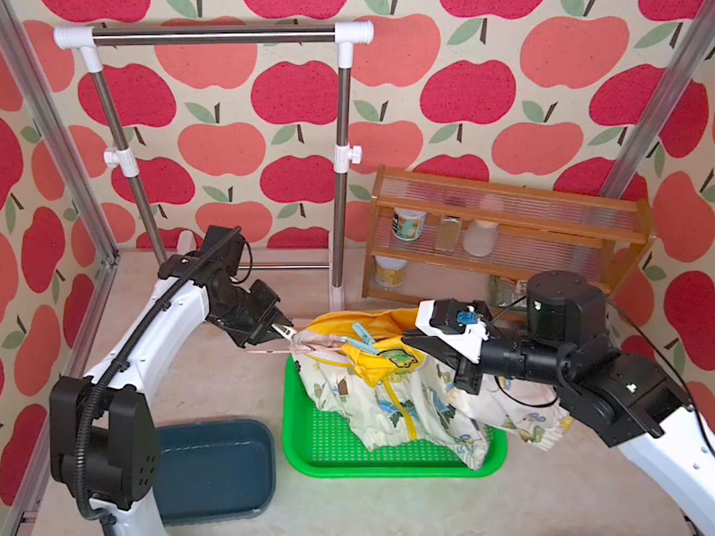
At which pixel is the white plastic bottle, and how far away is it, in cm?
(479, 235), 100.4 cm
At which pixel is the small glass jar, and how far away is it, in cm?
(449, 225), 97.0 cm
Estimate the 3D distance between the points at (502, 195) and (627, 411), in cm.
58.7
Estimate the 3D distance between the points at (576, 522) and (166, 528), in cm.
68.8
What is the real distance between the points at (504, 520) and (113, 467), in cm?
66.0
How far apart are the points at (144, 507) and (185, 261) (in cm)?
30.3
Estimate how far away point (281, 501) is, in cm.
85.3
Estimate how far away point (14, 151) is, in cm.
90.5
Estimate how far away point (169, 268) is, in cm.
63.4
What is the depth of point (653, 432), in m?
0.438
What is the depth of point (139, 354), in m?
0.521
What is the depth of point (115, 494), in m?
0.491
